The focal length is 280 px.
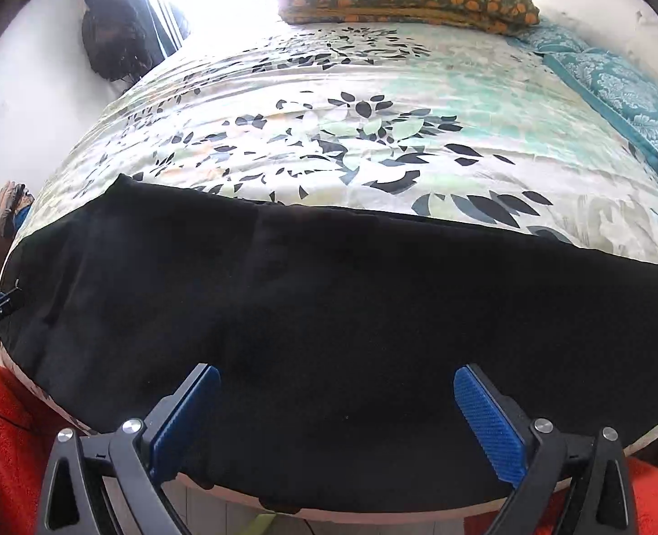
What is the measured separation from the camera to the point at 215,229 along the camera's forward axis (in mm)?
198

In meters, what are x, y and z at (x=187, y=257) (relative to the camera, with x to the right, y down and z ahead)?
(-0.106, -0.009, 0.190)

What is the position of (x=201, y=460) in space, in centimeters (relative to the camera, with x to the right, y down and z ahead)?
(-7.7, 11.2, 12.3)

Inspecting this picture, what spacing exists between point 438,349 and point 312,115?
0.297 meters

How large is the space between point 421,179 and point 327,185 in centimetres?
8.0

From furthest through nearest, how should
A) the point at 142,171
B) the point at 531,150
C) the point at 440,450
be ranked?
the point at 142,171, the point at 531,150, the point at 440,450

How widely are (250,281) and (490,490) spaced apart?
19.1cm

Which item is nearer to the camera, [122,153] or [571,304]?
[571,304]

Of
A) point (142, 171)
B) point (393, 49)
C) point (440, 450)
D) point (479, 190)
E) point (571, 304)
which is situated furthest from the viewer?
point (393, 49)

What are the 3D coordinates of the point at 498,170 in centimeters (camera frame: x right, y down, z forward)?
(16.1, -9.6, 22.1)

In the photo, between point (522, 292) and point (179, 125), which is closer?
point (522, 292)

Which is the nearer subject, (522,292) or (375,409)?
(375,409)

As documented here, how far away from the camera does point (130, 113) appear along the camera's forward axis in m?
0.493

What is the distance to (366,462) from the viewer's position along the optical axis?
4.52 inches

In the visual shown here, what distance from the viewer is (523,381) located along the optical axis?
0.122 metres

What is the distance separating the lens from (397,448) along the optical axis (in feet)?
0.383

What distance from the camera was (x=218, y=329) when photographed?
16.0cm

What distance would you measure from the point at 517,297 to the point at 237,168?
266 millimetres

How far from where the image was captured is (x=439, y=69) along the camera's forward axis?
0.394 m

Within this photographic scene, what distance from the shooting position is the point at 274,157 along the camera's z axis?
0.852 feet

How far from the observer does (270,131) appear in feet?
0.977

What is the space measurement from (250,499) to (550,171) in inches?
15.41

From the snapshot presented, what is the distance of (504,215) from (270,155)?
22.5 centimetres
